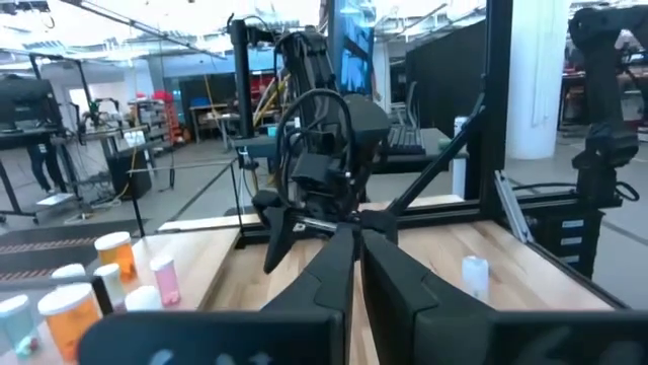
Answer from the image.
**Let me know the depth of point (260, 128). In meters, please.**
1.23 m

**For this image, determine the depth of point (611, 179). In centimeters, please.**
68 cm

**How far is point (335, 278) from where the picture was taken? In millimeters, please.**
70 mm

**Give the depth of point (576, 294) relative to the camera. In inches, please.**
17 in

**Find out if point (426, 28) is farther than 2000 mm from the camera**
yes

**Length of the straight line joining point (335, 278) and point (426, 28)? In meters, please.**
4.82 m

